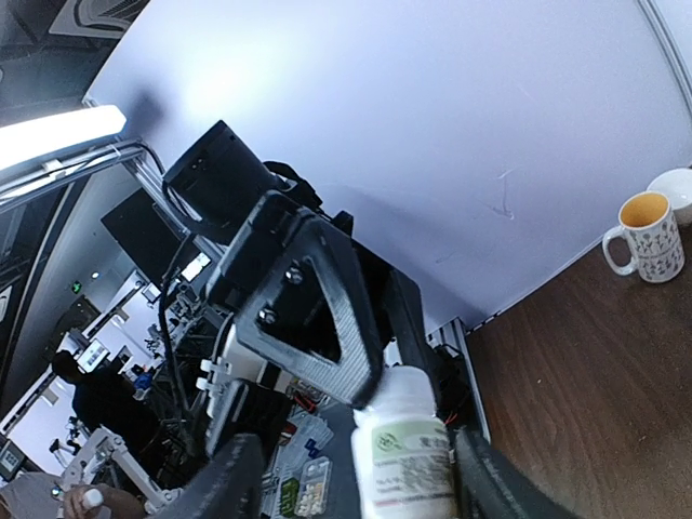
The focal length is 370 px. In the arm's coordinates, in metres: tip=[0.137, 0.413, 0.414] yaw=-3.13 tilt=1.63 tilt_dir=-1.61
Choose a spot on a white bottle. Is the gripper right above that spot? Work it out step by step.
White bottle: pixel (400, 442)
Going straight down, the gripper lands at: (358, 454)
Gap right in the image: about 0.013 m
Gap up in the image: about -0.002 m
Image right, in the arm's axes = (cos(yaw), sin(yaw)) = (cos(-3.13), sin(-3.13)) = (-1.000, -0.012)
Image up, in the arm's axes = (-sin(yaw), cos(yaw)) = (0.012, -1.000)
Move = gap right * image right + gap up * image up = 0.013 * (-1.000, -0.012) + (-0.002) * (0.012, -1.000) = (-0.013, 0.002) m
Target = tip + move = (0.137, 0.413) + (-0.013, 0.002) = (0.124, 0.415) m
Length of the move = sqrt((-0.013)^2 + 0.002^2) = 0.013 m
Lined up (within 0.02 m)? 0.013 < 0.02, so yes
